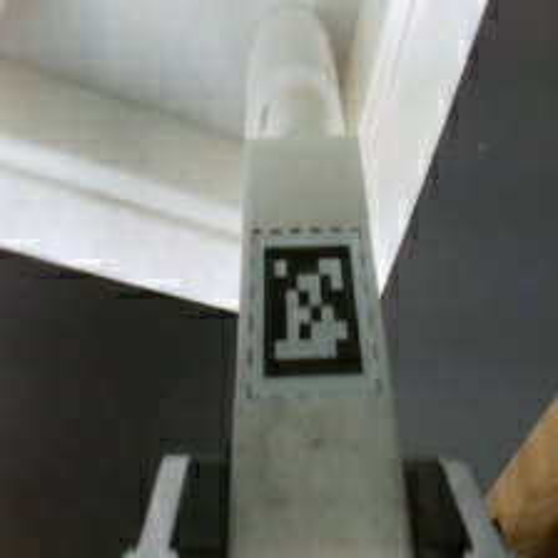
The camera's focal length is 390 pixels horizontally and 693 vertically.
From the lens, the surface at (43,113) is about 129 mm away.
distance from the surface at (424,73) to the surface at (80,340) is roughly 175 mm
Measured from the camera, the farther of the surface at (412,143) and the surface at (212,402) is the surface at (212,402).
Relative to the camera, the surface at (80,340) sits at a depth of 201 mm.
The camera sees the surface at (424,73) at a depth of 120 mm.
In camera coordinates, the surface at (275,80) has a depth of 112 mm.
